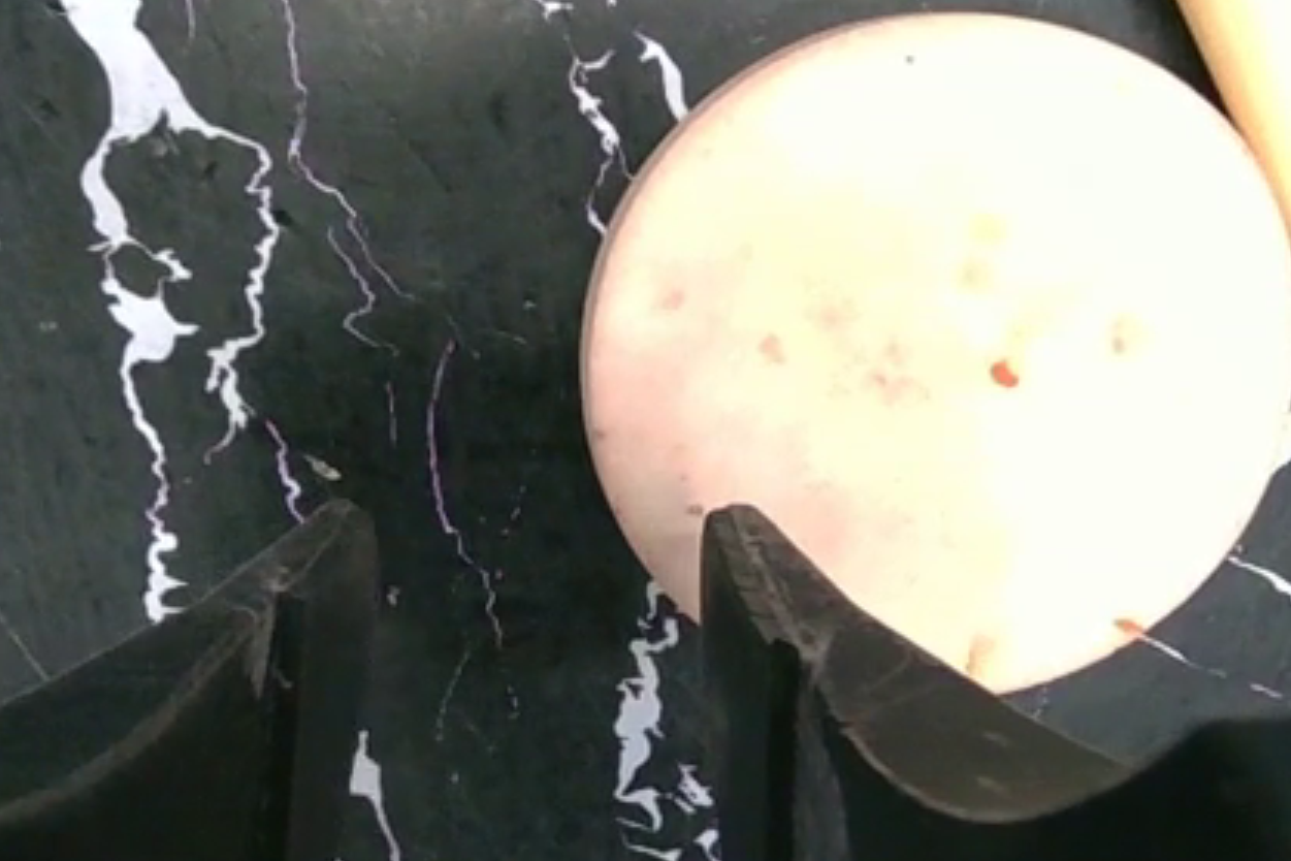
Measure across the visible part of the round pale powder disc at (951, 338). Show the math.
True size ≈ 8.7 cm
Endpoints: (601, 250), (1282, 422)
Apparent size = √((1282 − 601)² + (422 − 250)²) = 702 px
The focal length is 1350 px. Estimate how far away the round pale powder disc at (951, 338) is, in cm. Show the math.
Depth = focal length × true size / apparent size = 1350 × 8.7 / 702 = 16.7 cm
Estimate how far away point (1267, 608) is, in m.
0.187
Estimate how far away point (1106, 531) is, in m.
0.168
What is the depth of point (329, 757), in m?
0.116
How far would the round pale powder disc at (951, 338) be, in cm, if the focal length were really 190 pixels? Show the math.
Depth = focal length × true size / apparent size = 190 × 8.7 / 702 = 2.4 cm
